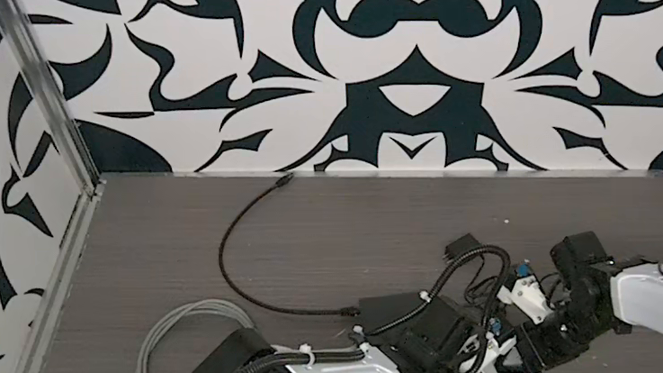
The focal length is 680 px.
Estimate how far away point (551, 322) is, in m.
0.884
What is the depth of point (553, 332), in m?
0.876
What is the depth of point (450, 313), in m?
0.785
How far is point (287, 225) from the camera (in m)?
1.191
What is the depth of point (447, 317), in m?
0.776
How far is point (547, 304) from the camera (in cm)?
92.6
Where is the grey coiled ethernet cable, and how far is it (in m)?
(158, 328), 1.016 m
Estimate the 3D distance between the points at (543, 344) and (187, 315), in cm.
52.6
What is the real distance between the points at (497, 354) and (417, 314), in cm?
14.8
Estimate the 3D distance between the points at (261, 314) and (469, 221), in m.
0.396
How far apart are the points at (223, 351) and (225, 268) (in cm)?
57.4
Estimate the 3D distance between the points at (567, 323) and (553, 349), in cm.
4.3
